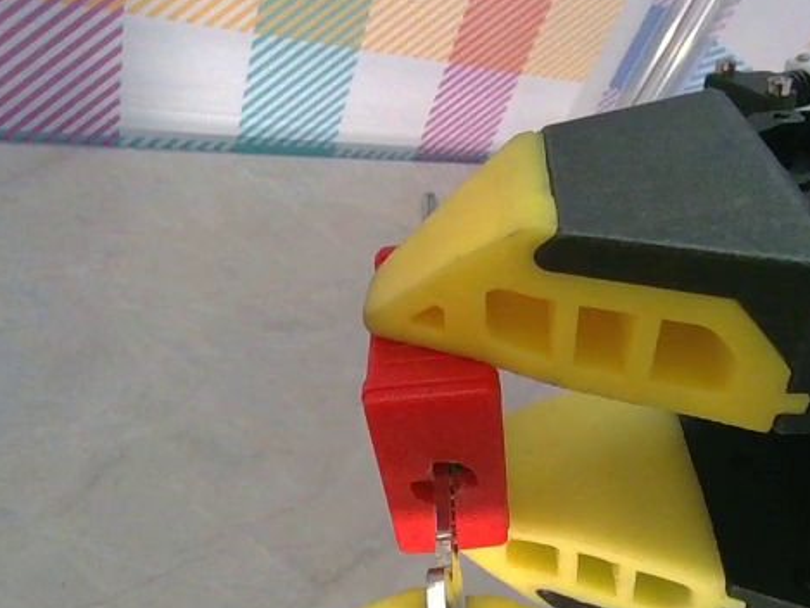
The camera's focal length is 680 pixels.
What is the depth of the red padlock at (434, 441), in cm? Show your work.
True size: about 2.0 cm
Opposite edges: (373, 446), (504, 437)
Size in pixels = sqrt((504 - 373)^2 + (446 - 437)^2) = 131 px
Depth = focal length * true size / size in pixels = 680 * 2.0 / 131 = 10.4 cm
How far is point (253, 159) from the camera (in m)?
0.520
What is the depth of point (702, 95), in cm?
10.7
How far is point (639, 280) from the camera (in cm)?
8.2
